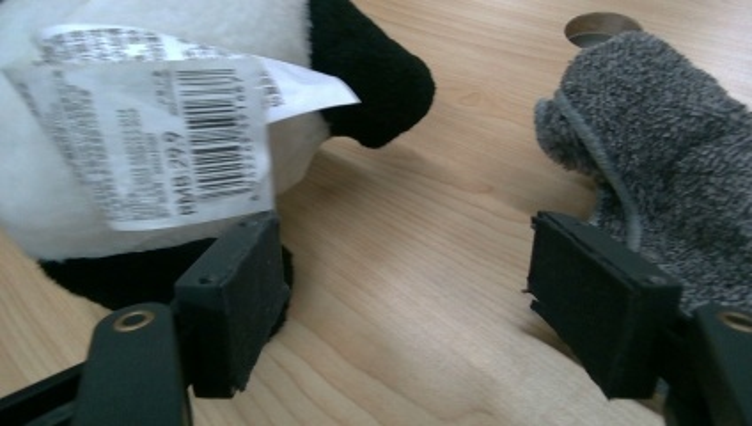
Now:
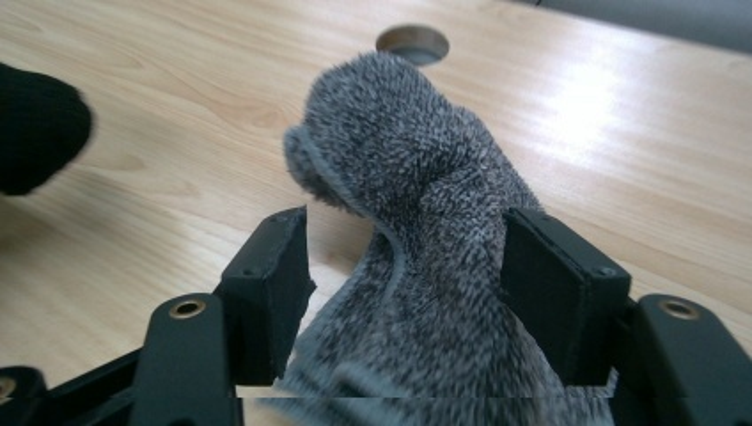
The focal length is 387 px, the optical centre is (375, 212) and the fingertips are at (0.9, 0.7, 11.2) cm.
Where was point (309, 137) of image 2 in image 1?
[571, 105]
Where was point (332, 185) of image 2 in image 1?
[589, 147]
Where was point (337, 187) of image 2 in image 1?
[594, 149]
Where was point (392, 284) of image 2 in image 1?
[633, 239]
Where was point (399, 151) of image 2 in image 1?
[668, 117]
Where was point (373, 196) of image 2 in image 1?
[627, 158]
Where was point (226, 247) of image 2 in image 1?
[456, 204]
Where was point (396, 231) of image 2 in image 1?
[634, 193]
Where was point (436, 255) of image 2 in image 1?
[700, 210]
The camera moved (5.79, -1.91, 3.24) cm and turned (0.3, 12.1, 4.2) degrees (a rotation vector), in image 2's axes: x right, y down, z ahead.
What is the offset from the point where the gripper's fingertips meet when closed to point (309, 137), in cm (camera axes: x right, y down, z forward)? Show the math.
Same point in image 1: (571, 105)
Lens distortion: small
Corrected for the turn = (571, 105) rotated by (-0.3, -12.1, -4.2) degrees = (469, 105)
Parallax in x = 469 - 309 = 160 px
Pixels from centre = 469 - 375 = 94 px
Depth = (focal length * move right - pixels from centre * move ahead) / parallax = (387 * 5.79 - 94 * 3.24) / 160 = (2240.73 - 304.56) / 160 = 1936.17 / 160 = 12.1 cm
Right of the camera = (x - centre x) * depth / focal length = (309 - 375) * 12.1 / 387 = -2.1 cm
Down from the camera = (y - centre y) * depth / focal length = (137 - 212) * 12.1 / 387 = -2.3 cm
From the fingertips = (right, down, depth) - fingertips = (-2.1, -2.3, 12.1) - (0.9, 0.7, 11.2) = (-3.0, -3.0, 0.9) cm
Is that point where the fingertips would close? no
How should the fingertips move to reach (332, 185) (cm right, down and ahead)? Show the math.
Same point in image 1: (589, 147)
Lens distortion: small
Corrected for the turn = (589, 147) rotated by (-0.3, -12.1, -4.2) degrees = (487, 143)
Parallax in x = 487 - 332 = 155 px
Pixels from centre = 487 - 375 = 112 px
Depth = (focal length * move right - pixels from centre * move ahead) / parallax = (387 * 5.79 - 112 * 3.24) / 155 = (2240.73 - 362.88) / 155 = 1877.85 / 155 = 12.1 cm
Right of the camera = (x - centre x) * depth / focal length = (332 - 375) * 12.1 / 387 = -1.3 cm
Down from the camera = (y - centre y) * depth / focal length = (185 - 212) * 12.1 / 387 = -0.8 cm
From the fingertips = (right, down, depth) - fingertips = (-1.3, -0.8, 12.1) - (0.9, 0.7, 11.2) = (-2.2, -1.5, 0.9) cm
Is that point where the fingertips would close? maybe
